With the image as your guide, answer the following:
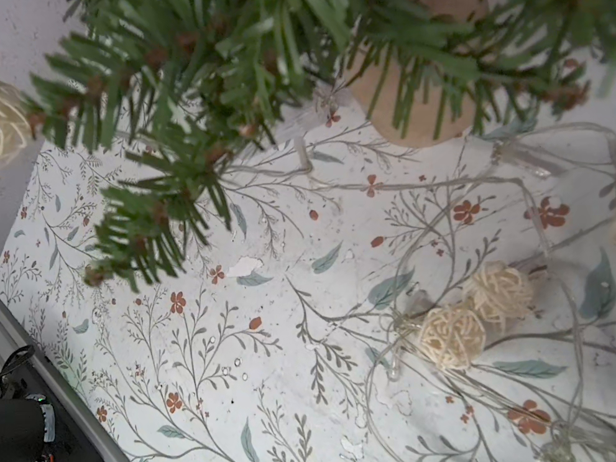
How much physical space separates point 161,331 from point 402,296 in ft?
0.666

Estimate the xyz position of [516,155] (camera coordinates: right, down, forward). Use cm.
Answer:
(11.0, -3.7, 26.9)

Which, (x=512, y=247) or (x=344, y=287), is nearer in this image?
(x=512, y=247)

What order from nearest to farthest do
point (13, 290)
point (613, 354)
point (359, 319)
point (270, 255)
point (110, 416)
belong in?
point (613, 354), point (359, 319), point (270, 255), point (110, 416), point (13, 290)

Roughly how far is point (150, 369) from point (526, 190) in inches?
11.55

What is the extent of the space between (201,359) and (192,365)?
10mm

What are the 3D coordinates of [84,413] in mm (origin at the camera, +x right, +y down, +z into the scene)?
(-217, 166, 357)

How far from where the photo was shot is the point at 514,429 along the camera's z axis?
0.758ft

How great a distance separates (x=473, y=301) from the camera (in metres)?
0.252

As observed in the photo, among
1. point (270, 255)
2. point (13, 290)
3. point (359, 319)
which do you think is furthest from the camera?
point (13, 290)

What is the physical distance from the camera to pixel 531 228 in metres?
0.255

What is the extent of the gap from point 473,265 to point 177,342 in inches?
8.80

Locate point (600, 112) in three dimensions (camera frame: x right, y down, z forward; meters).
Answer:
(0.142, -0.054, 0.259)

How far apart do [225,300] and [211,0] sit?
10.13 inches

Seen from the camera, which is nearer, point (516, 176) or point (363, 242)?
point (516, 176)

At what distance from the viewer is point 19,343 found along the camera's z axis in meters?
0.437

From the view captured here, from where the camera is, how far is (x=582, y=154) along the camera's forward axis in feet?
0.840

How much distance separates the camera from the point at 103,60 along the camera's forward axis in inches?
3.52

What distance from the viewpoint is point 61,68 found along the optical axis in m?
0.089

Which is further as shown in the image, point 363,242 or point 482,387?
point 363,242

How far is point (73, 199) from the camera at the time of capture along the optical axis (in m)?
0.461

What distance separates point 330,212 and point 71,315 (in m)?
0.306

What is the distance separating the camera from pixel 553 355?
0.235 m
